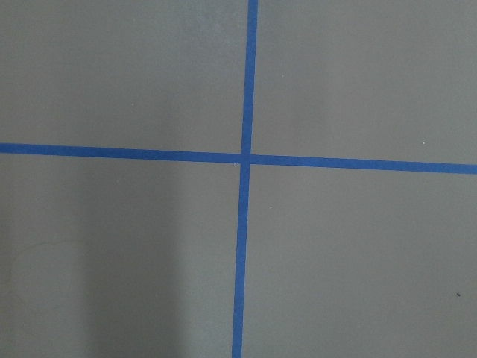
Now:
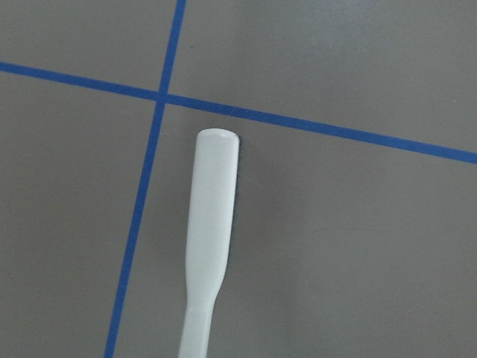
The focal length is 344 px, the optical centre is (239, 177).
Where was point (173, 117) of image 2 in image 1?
out of view
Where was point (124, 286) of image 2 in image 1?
out of view
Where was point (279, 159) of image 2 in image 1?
out of view
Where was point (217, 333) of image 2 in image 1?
out of view
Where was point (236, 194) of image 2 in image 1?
out of view
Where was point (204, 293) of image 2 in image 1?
out of view
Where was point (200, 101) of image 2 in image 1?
out of view
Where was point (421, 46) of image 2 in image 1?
[92, 56]
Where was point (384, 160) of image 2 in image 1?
[76, 170]
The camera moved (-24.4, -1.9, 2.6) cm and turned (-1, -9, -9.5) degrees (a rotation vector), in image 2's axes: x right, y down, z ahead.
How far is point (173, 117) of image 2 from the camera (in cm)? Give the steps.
In image 1: out of view, so can't triangulate
Estimated depth ≈ 36.0 cm
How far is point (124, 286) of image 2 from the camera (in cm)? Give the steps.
In image 1: out of view, so can't triangulate
Estimated depth ≈ 36.9 cm
